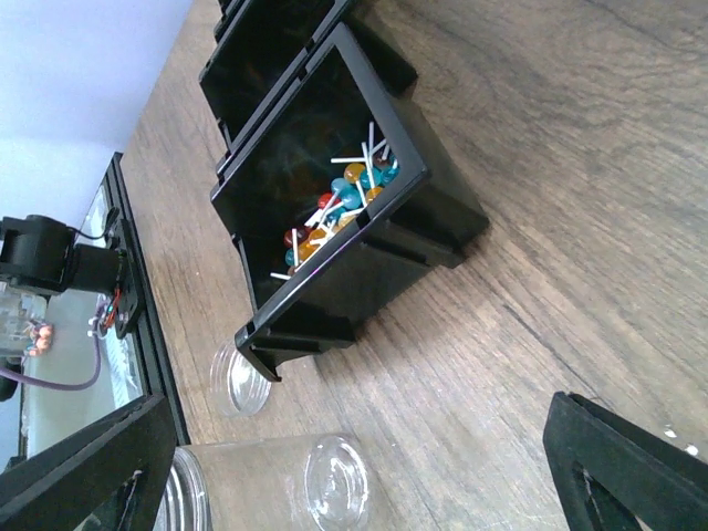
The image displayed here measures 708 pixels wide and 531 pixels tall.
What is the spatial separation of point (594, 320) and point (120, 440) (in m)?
0.184

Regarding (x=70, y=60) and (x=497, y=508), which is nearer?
(x=497, y=508)

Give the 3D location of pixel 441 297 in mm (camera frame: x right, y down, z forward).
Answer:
(51, 18, 243)

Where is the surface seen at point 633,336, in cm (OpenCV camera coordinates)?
(11.5, 2.9, 17.5)

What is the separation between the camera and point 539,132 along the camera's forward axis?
0.728 ft

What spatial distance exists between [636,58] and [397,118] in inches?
4.60

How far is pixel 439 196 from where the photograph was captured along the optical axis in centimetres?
19.1

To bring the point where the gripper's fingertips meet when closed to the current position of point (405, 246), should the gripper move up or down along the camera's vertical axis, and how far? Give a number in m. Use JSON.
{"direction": "up", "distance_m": 0.043}

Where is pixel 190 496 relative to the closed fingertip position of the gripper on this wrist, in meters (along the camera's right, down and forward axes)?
(-0.070, 0.063, 0.086)

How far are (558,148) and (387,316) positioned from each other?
132 mm

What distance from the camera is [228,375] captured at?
0.378m

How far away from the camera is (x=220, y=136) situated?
0.487 meters

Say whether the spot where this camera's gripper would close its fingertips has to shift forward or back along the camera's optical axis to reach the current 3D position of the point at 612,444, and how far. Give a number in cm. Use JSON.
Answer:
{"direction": "back", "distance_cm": 2.4}

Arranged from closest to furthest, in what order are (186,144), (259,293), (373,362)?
(373,362) < (259,293) < (186,144)

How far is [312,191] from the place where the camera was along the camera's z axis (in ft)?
1.028

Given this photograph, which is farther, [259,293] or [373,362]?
[259,293]

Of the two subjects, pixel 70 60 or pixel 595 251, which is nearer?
pixel 595 251

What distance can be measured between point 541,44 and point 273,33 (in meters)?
0.207

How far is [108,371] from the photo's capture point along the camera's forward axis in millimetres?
579

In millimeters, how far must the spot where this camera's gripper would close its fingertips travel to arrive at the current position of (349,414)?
187

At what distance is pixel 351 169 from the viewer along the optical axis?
0.966ft

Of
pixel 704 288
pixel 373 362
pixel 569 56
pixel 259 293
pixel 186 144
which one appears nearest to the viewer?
pixel 704 288

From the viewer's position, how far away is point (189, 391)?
0.420 metres

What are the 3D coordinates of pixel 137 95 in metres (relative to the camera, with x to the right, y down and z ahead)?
(-0.378, -0.300, 0.755)

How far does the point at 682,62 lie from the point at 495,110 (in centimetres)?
8.5

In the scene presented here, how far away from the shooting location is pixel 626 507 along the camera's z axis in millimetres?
68

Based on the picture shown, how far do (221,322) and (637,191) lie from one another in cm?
34.0
